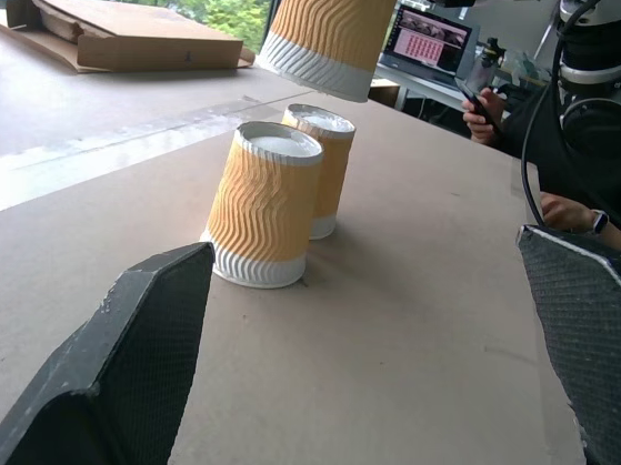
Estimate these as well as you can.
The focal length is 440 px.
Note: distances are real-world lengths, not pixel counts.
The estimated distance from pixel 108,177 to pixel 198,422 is 22.2 cm.
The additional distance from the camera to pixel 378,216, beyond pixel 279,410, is 20.4 cm.
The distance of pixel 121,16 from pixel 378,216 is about 47.4 cm.
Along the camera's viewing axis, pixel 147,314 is 7.0 cm out.
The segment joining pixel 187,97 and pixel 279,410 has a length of 43.8 cm.
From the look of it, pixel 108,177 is 33.7 cm from the camera.
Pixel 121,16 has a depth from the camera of 60.4 cm.
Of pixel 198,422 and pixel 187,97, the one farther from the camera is pixel 187,97.
